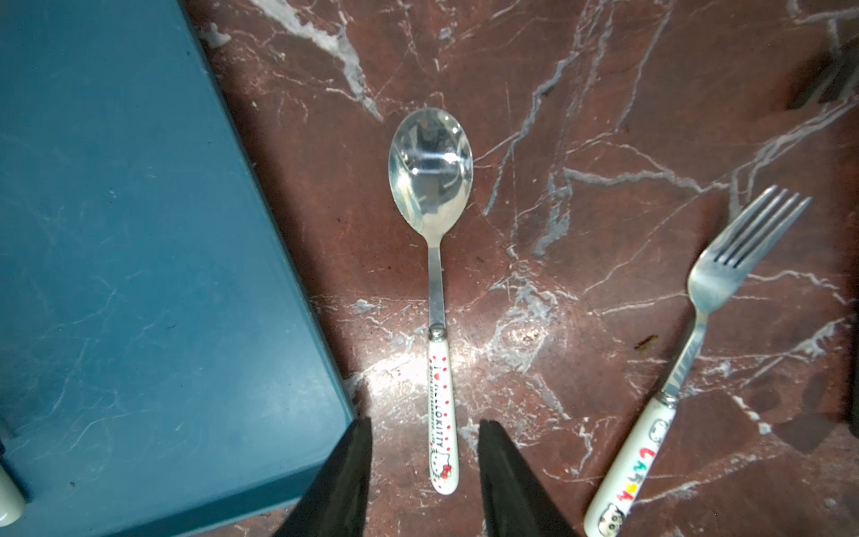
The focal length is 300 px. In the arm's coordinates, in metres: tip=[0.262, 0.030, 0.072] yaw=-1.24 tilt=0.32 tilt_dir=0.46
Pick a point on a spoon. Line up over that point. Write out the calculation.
Spoon: pixel (431, 164)
Going straight down, the gripper lands at: (429, 359)
Error right in the picture ≈ 0.000 m
Error up in the picture ≈ 0.083 m
Picture right, in the arm's axes = (cos(yaw), sin(yaw)) = (cos(-1.24), sin(-1.24)) = (0.325, -0.946)
Picture up, in the arm's axes = (-sin(yaw), cos(yaw)) = (0.946, 0.325)
Move = error right × picture right + error up × picture up = 0.000 × (0.325, -0.946) + 0.083 × (0.946, 0.325) = (0.079, 0.027) m
Target = tip + move = (0.262, 0.030) + (0.079, 0.027) = (0.341, 0.057) m
Length of the move = √(0.079² + 0.027²) = 0.083 m
Already lined up (within 0.02 m)? 0.083 ≥ 0.02, so no
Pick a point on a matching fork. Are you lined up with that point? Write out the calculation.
Matching fork: pixel (750, 236)
Going straight down, the gripper lands at: (429, 359)
Error right in the picture ≈ 0.141 m
Error up in the picture ≈ 0.057 m
Picture right, in the arm's axes = (cos(yaw), sin(yaw)) = (cos(-1.24), sin(-1.24)) = (0.325, -0.946)
Picture up, in the arm's axes = (-sin(yaw), cos(yaw)) = (0.946, 0.325)
Move = error right × picture right + error up × picture up = 0.141 × (0.325, -0.946) + 0.057 × (0.946, 0.325) = (0.100, -0.115) m
Target = tip + move = (0.262, 0.030) + (0.100, -0.115) = (0.362, -0.085) m
Length of the move = √(0.100² + (-0.115)²) = 0.152 m
Lined up (within 0.02 m)? 0.152 ≥ 0.02, so no
